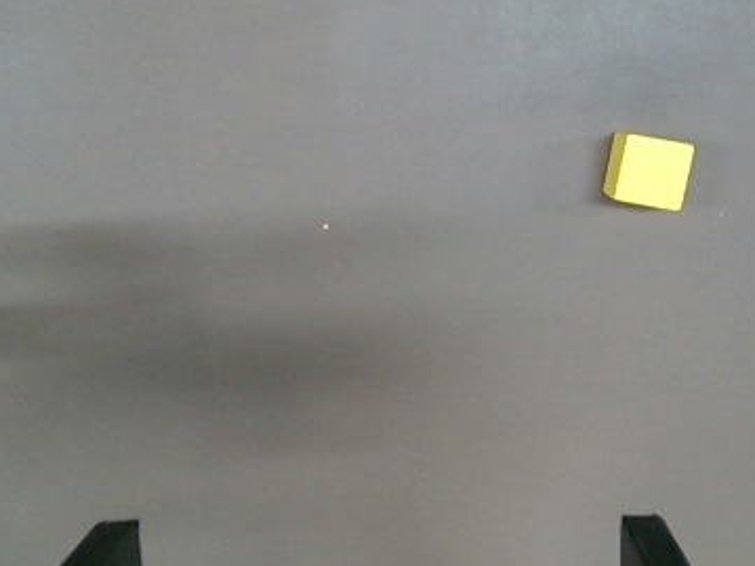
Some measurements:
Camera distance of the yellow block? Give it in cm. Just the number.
58.8
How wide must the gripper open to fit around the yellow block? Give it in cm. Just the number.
5.9
